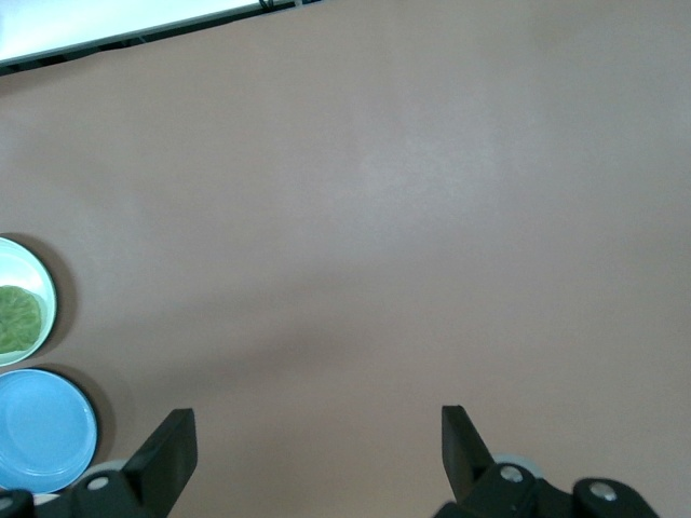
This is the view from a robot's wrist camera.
- Find the depth of the lettuce at [16, 313]. I need it in mm.
= 625
- Find the depth of the surface at [333, 317]. I need it in mm.
= 633
- How far is the lettuce at [16, 313] from the surface at [333, 317] (mm)?
= 478
- Quick one: depth of the surface at [207, 55] (mm)?
= 604
- distance camera the surface at [620, 291]
I need it in mm.
= 623
- Tell me how far into the scene the surface at [296, 421] sits, measured from the camera. I need it in mm.
= 648
